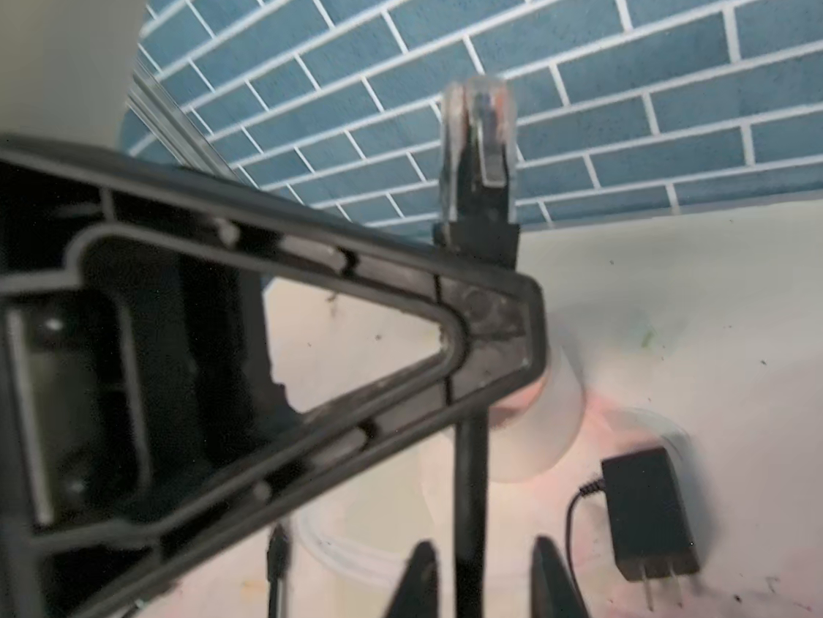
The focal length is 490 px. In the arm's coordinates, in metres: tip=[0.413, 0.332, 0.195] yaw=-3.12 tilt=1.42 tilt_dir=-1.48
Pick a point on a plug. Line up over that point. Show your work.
Plug: at (652, 539)
Going straight down, the gripper lands at: (471, 564)
Gap right in the image ~ 0.019 m
Gap up in the image ~ 0.071 m
Image right, in the arm's axes = (cos(yaw), sin(yaw)) = (cos(-3.12), sin(-3.12)) = (-1.000, -0.022)
Image up, in the arm's axes = (-sin(yaw), cos(yaw)) = (0.022, -1.000)
Move = gap right * image right + gap up * image up = 0.019 * (-1.000, -0.022) + 0.071 * (0.022, -1.000) = (-0.017, -0.071) m
New position = tip + move = (0.413, 0.332) + (-0.017, -0.071) = (0.396, 0.261) m
Distance to move = sqrt((-0.017)**2 + (-0.071)**2) = 0.073 m
Lined up already (within 0.02 m)? 0.073 >= 0.02, so no
